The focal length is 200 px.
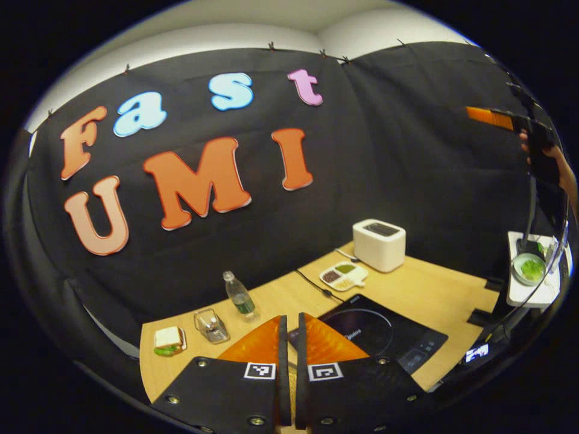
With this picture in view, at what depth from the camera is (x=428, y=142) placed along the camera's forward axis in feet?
2.115

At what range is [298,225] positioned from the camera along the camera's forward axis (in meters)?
0.926

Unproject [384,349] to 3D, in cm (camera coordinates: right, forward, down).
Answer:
(21.8, 29.8, 34.2)

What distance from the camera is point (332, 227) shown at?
1026mm

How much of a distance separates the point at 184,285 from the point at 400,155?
48.94 inches

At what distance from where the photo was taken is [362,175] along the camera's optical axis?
1045 mm

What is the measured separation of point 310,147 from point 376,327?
86.8cm

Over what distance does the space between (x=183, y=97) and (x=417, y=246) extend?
4.332 ft

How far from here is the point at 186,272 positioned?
2.362 ft

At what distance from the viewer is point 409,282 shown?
549 millimetres

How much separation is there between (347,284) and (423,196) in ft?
1.877

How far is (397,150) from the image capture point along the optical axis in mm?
808

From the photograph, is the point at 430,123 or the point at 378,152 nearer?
the point at 430,123

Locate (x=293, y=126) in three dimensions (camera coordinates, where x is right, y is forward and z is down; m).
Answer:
(0.019, 0.816, -0.481)

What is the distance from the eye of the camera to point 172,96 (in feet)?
1.751

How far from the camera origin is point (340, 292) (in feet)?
2.052

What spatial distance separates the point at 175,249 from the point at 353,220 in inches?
37.12

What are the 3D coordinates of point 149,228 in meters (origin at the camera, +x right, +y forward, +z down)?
(-0.558, 0.625, 0.047)

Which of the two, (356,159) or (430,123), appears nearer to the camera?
(430,123)

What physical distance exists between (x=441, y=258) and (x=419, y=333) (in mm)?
558

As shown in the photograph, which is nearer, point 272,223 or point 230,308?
point 230,308
